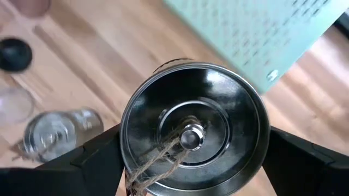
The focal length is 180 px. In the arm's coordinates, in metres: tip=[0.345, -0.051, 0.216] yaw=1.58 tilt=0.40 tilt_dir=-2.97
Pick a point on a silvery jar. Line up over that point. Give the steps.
Silvery jar: at (193, 128)
Going straight down, the gripper lands at: (195, 128)
Offset right in the image ≈ -0.001 m
Offset up in the image ≈ 0.004 m
Image right, in the arm's axes = (cos(yaw), sin(yaw)) = (cos(1.58), sin(1.58)) = (-0.009, 1.000)
Image up, in the arm's axes = (-sin(yaw), cos(yaw)) = (-1.000, -0.009)
Move = offset right · image right + offset up · image up = -0.001 · (-0.009, 1.000) + 0.004 · (-1.000, -0.009) = (-0.004, -0.001) m
Target = tip + move = (0.345, -0.051) + (-0.004, -0.001) = (0.341, -0.052) m
Length of the move = √((-0.004)² + (-0.001)²) = 0.004 m
Lined up already (within 0.02 m)? 0.004 < 0.02, so yes
